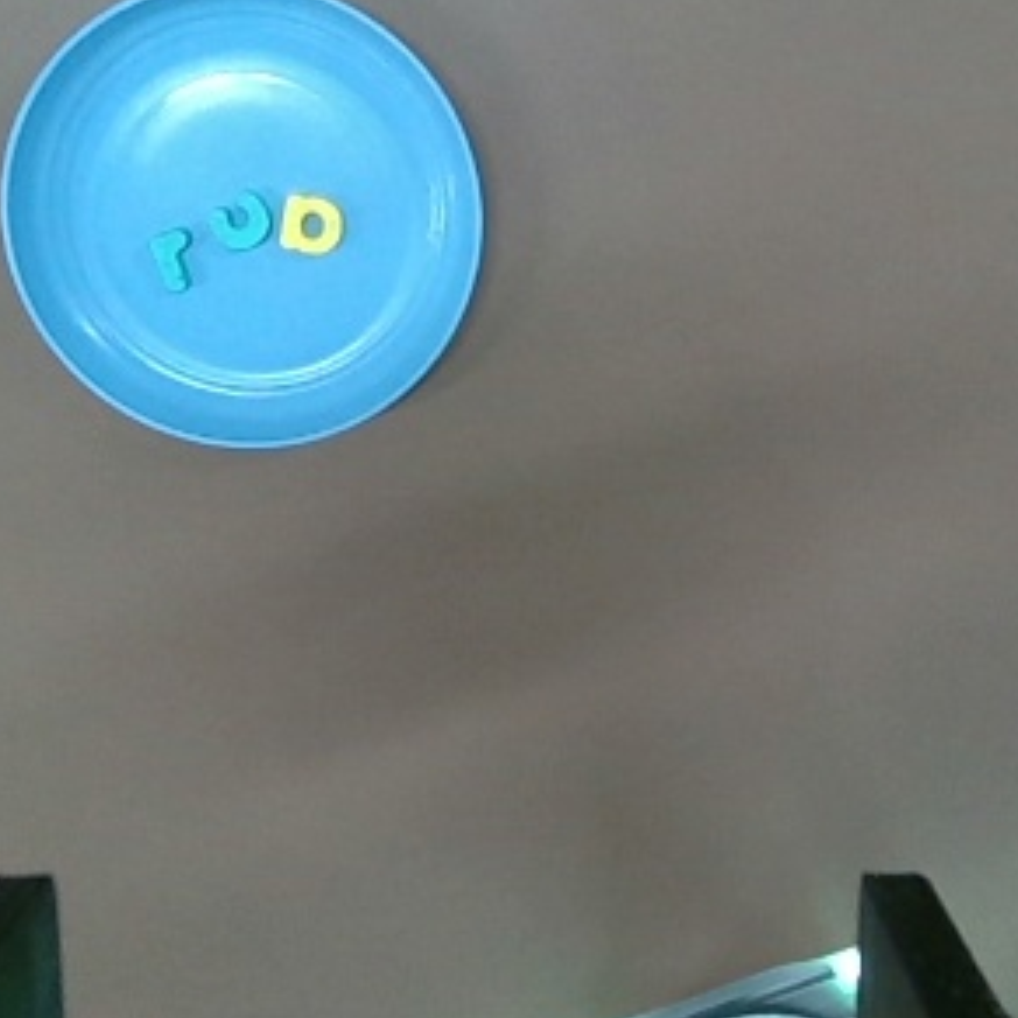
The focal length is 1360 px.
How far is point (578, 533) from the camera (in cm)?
64.0
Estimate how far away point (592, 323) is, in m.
0.613
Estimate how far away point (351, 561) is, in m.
0.635
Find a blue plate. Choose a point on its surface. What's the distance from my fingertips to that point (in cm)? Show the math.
Where the fingertips would meet: pixel (465, 902), depth ≈ 16.4 cm
Blue plate: pixel (124, 323), depth ≈ 58.7 cm
Ahead = object depth - fingertip depth = 58.7 - 16.4 = 42.3 cm
Right of the fingertips ≈ -17.4 cm
Down from the fingertips ≈ -9.1 cm
Total distance = sqrt(ahead^2 + right^2 + down^2) = sqrt(42.3^2 + (-17.4)^2 + (-9.1)^2) = 46.6 cm
